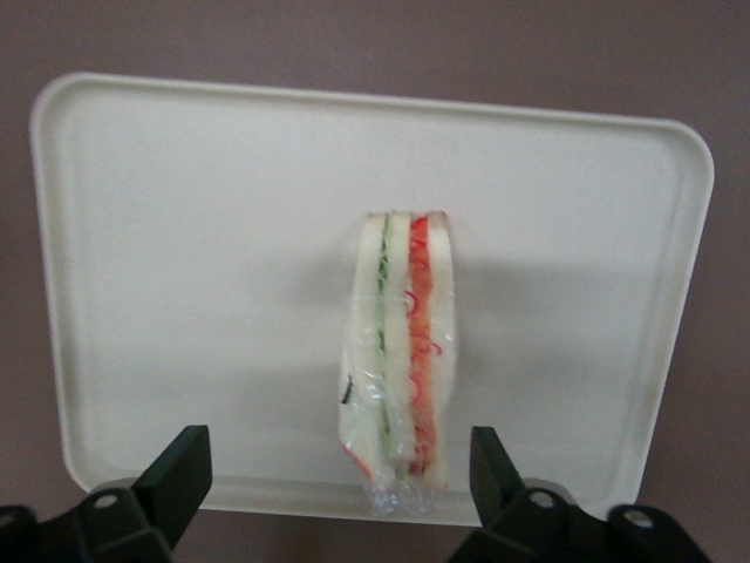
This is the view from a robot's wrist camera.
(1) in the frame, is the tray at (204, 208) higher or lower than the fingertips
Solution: higher
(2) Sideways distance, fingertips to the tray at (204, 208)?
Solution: left by 0.089 metres
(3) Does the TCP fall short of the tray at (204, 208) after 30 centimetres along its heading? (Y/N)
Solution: N
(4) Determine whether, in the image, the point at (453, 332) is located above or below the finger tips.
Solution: above
